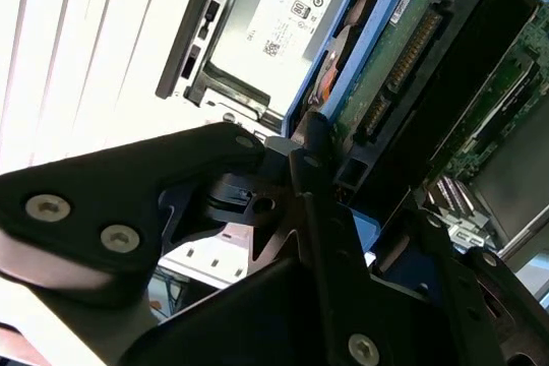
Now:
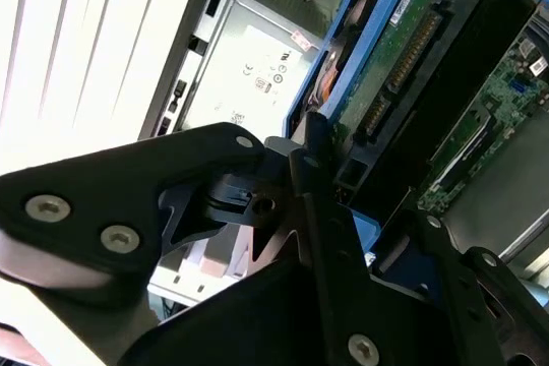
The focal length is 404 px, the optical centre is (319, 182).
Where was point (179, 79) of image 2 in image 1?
[211, 0]
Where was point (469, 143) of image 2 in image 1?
[510, 92]
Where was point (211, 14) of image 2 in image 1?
out of view
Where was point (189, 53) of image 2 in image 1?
out of view
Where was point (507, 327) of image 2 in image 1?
on the gripper
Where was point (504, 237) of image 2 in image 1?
out of view
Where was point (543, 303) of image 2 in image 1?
out of view
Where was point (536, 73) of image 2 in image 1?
out of view
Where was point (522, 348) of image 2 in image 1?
on the gripper
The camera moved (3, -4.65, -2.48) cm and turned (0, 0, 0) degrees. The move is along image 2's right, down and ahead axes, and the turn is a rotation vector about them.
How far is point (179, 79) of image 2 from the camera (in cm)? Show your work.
In image 1: (211, 0)
Lens distortion: small
With the camera's turn undone = (211, 0) rotated by (0, 0, 0) degrees = (211, 0)
Shift in y = 0 - 79 = -79 px
Pixels from centre = 0 - 182 = -182 px
Depth = (focal length · move down - pixels from centre · move ahead) / shift = (404 · (-4.65) - (-182) · (-2.48)) / (-79) = (-1878.6 - 451.36) / (-79) = -2329.96 / (-79) = 29.5 cm
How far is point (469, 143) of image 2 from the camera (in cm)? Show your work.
In image 1: (510, 92)
Lens distortion: small
With the camera's turn undone = (510, 92) rotated by (0, 0, 0) degrees = (510, 92)
Shift in y = 92 - 143 = -51 px
Pixels from centre = 92 - 182 = -90 px
Depth = (focal length · move down - pixels from centre · move ahead) / shift = (404 · (-4.65) - (-90) · (-2.48)) / (-51) = (-1878.6 - 223.2) / (-51) = -2101.8 / (-51) = 41.2 cm
